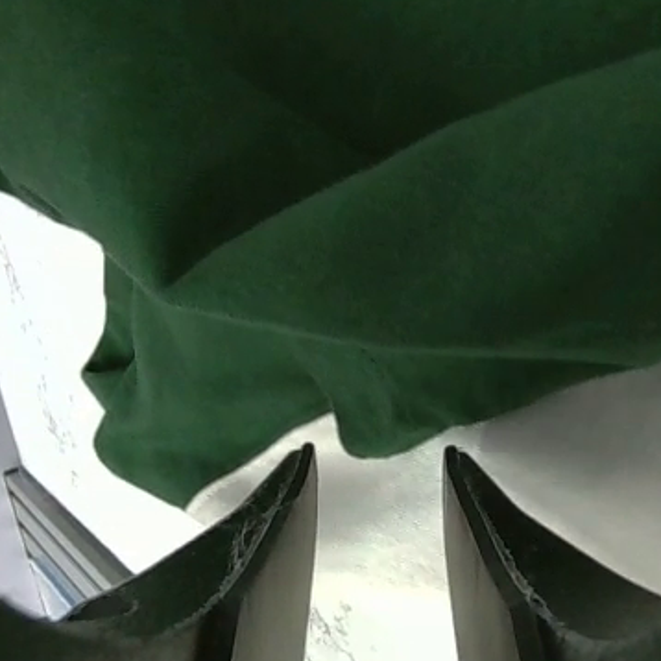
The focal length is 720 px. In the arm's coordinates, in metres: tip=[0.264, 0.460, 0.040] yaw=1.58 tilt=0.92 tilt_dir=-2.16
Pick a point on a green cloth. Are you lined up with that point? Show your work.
Green cloth: at (410, 178)
Spot straight below the gripper: (440, 436)
Offset right in the picture ≈ 0.028 m (measured parallel to the ground, though from here the point appears left of the landing spot)
Offset up in the picture ≈ 0.063 m
Picture right, in the arm's axes = (cos(yaw), sin(yaw)) = (cos(1.58), sin(1.58)) = (-0.009, 1.000)
Picture up, in the arm's axes = (-sin(yaw), cos(yaw)) = (-1.000, -0.009)
Move = offset right × picture right + offset up × picture up = 0.028 × (-0.009, 1.000) + 0.063 × (-1.000, -0.009) = (-0.063, 0.027) m
Target = tip + move = (0.264, 0.460) + (-0.063, 0.027) = (0.201, 0.487) m
Length of the move = √((-0.063)² + 0.027²) = 0.069 m
Lined up (within 0.02 m)? 0.069 ≥ 0.02, so no
